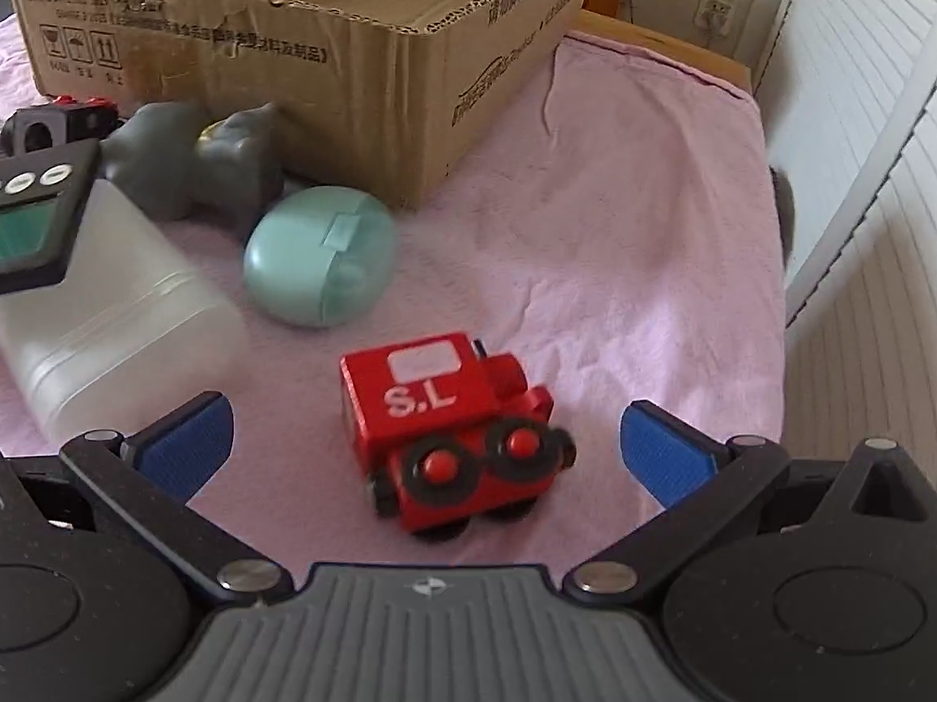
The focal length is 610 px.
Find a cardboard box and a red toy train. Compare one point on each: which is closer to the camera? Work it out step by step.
Cardboard box: at (316, 23), depth ~ 18.7 cm
Red toy train: at (451, 435), depth ~ 14.3 cm
Depths: 14.3 < 18.7
Closer: red toy train
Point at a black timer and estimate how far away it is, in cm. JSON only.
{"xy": [10, 238], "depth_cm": 14.5}
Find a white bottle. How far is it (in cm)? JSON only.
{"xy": [109, 348], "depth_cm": 13.4}
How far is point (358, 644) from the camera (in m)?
0.047
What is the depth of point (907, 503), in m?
0.061
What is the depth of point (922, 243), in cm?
35.1
